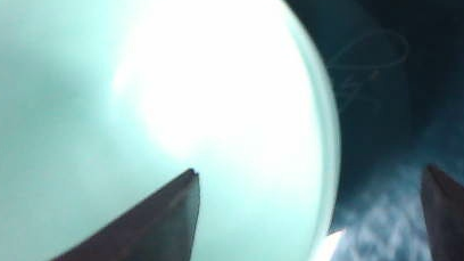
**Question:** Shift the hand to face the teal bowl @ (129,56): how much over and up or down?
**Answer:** 6.5 centimetres to the left, 0.7 centimetres up

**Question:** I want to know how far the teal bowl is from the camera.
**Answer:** 18.3 centimetres

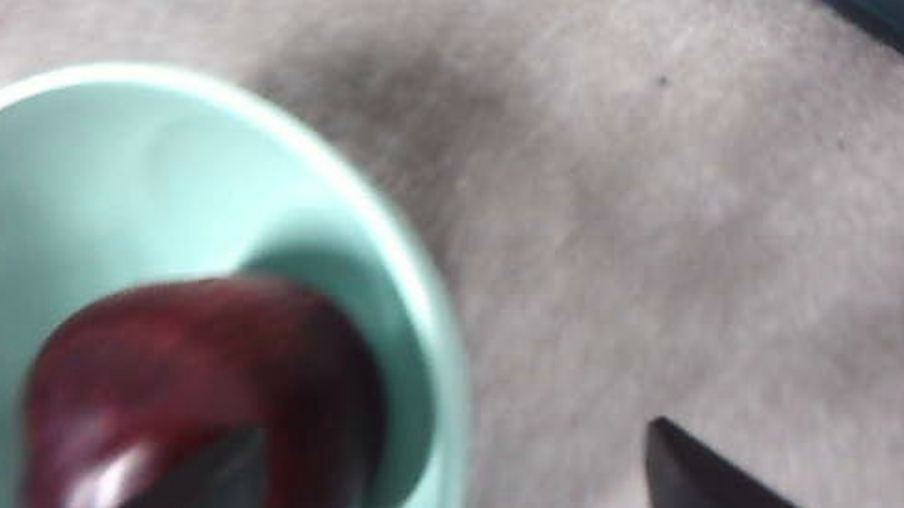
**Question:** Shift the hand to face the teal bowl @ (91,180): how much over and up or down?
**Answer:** 6.8 centimetres to the left, 2.7 centimetres up

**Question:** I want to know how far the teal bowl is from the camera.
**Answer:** 15.7 centimetres

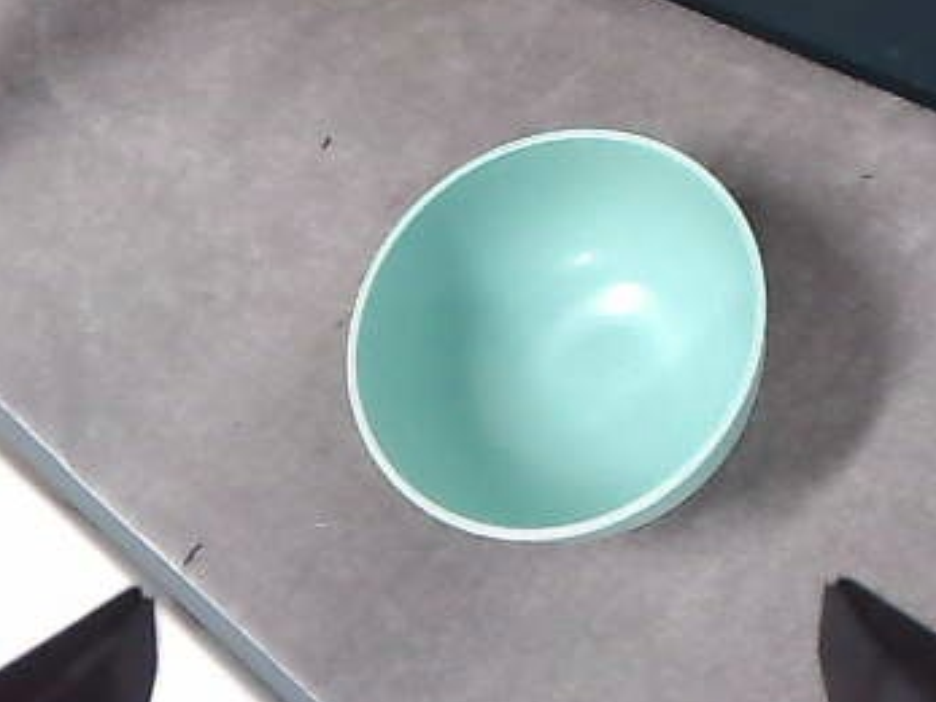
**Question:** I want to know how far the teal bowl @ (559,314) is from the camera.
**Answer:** 37.6 centimetres

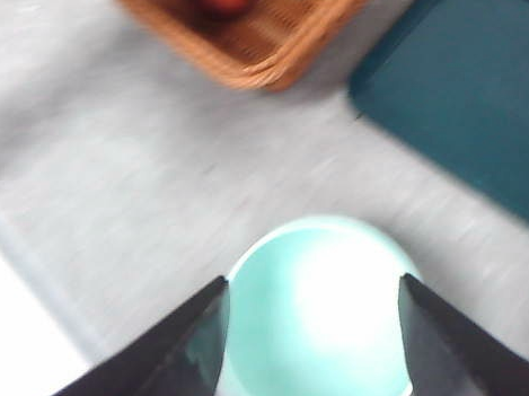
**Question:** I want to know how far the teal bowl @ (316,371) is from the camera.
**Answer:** 30.8 centimetres

